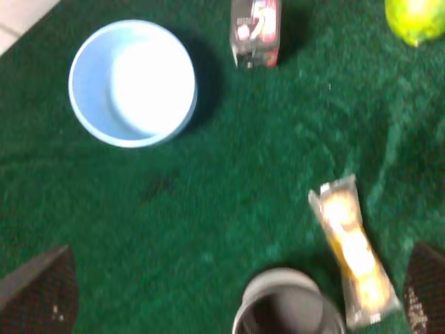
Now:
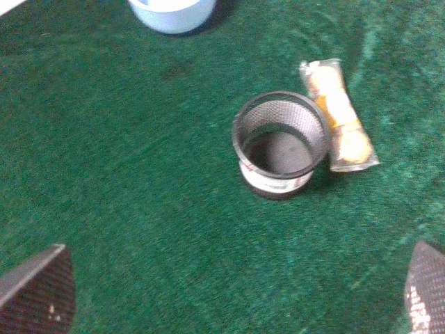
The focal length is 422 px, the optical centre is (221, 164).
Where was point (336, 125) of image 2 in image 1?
[352, 271]
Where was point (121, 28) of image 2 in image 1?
[83, 132]
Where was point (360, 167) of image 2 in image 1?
[380, 316]
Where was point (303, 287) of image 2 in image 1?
out of view
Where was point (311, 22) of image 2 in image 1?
[320, 114]
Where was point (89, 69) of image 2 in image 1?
[53, 191]
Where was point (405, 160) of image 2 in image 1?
hidden
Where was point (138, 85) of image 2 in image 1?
[115, 210]
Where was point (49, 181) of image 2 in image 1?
out of view
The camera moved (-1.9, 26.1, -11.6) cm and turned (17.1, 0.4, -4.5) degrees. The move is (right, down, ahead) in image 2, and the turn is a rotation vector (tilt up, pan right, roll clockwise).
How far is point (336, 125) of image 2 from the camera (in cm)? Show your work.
Same point in image 1: (352, 271)
Lens distortion: small
Corrected for the turn = (352, 271) rotated by (-17.1, -0.4, 4.5) degrees = (351, 432)
Disparity in y = 432 - 125 = 307 px
Pixels from centre = 432 - 164 = 268 px
Depth = (focal length * move down - pixels from centre * move ahead) / disparity = (422 * 26.1 - 268 * (-11.6)) / 307 = (11014.2 - (-3108.8)) / 307 = 14123 / 307 = 46.0 cm
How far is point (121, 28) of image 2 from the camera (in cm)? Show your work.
Same point in image 1: (83, 132)
Lens distortion: small
Corrected for the turn = (83, 132) rotated by (-17.1, -0.4, 4.5) degrees = (75, 248)
Disparity in y = 248 - 28 = 220 px
Pixels from centre = 248 - 164 = 84 px
Depth = (focal length * move down - pixels from centre * move ahead) / disparity = (422 * 26.1 - 84 * (-11.6)) / 220 = (11014.2 - (-974.4)) / 220 = 11988.6 / 220 = 54.5 cm
